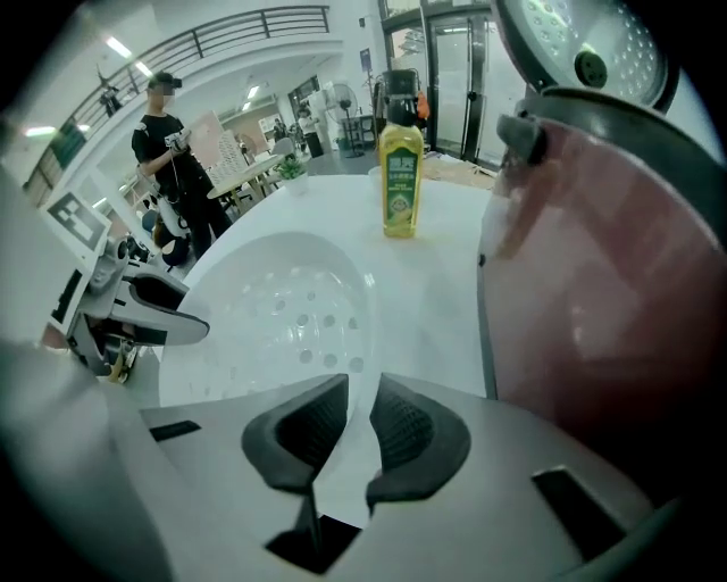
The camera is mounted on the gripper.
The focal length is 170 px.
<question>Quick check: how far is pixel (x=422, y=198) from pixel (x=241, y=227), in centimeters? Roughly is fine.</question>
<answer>40</answer>
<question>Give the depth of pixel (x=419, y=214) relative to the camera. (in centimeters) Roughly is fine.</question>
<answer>28</answer>
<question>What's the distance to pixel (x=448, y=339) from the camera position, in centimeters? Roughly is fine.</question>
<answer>15</answer>
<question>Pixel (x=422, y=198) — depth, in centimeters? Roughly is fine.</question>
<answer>31</answer>
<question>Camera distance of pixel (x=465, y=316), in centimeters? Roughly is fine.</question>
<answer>16</answer>
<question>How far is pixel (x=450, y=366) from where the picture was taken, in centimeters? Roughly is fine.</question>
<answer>14</answer>
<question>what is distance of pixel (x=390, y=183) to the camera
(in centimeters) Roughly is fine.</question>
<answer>18</answer>
